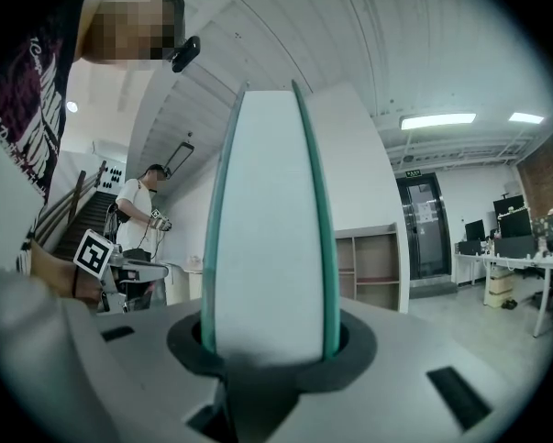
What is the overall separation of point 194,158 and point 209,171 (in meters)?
0.488

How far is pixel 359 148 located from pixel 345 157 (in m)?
0.138

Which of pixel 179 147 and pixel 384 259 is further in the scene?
pixel 179 147

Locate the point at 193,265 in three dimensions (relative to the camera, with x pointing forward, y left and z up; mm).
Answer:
(1619, 1105, -585)

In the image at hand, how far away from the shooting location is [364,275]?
0.784m

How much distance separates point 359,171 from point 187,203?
9.415 feet

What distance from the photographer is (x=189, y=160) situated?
2263 millimetres

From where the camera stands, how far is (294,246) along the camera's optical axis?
6.2 centimetres

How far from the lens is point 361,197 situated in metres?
0.874

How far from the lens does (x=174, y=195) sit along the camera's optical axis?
3.130 metres

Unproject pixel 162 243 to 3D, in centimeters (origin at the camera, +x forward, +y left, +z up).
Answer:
(321.1, 320.4, -61.8)

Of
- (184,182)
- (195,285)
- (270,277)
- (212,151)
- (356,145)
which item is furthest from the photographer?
(184,182)

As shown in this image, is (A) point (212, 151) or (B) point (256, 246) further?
(A) point (212, 151)

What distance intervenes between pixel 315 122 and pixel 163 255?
433.1 cm

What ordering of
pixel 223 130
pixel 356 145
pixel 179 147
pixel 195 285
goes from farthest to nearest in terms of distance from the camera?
pixel 223 130 → pixel 179 147 → pixel 195 285 → pixel 356 145

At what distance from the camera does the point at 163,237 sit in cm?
323.0

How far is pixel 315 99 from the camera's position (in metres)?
1.190

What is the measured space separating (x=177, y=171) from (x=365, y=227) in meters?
3.367

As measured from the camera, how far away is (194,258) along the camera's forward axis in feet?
5.463

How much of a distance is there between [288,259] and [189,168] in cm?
322.9

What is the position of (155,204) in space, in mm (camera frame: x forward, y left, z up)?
(3790, 4123, 609)

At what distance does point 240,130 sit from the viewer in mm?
81

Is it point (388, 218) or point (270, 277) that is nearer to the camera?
point (270, 277)
